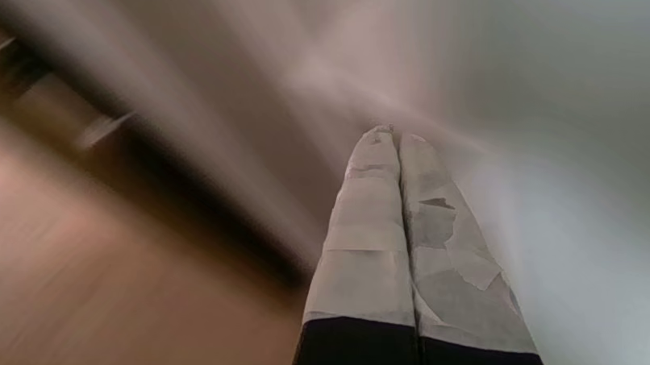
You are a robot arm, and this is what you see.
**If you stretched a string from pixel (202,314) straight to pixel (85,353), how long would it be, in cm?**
26.1 centimeters

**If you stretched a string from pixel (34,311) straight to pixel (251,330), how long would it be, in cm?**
53.6 centimeters

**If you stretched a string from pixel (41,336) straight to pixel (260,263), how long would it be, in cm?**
58.4 centimeters

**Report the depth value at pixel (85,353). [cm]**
105.6 centimeters

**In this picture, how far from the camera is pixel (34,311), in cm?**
115.6 centimeters

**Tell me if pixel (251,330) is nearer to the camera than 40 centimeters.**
nope

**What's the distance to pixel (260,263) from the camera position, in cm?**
85.9 centimeters

